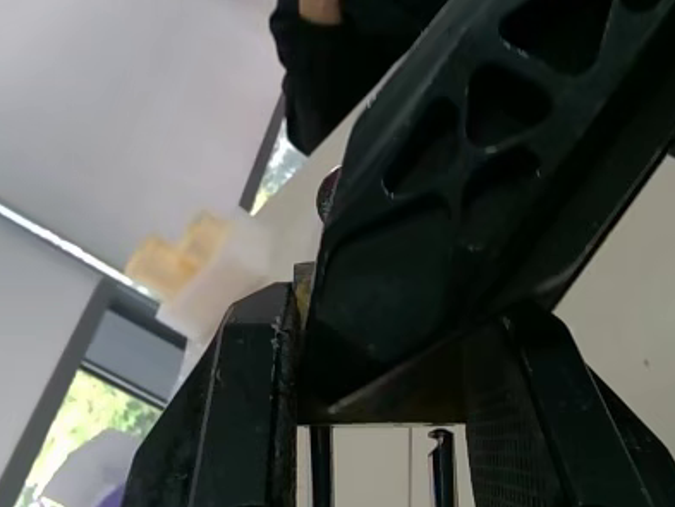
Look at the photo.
Measured from the camera, the farther of pixel (x=335, y=12) and pixel (x=583, y=122) is pixel (x=335, y=12).
The distance between the lens and pixel (x=14, y=317) is eighty-six centimetres.
Pixel (x=352, y=293) appears at a camera distance of eight centimetres.
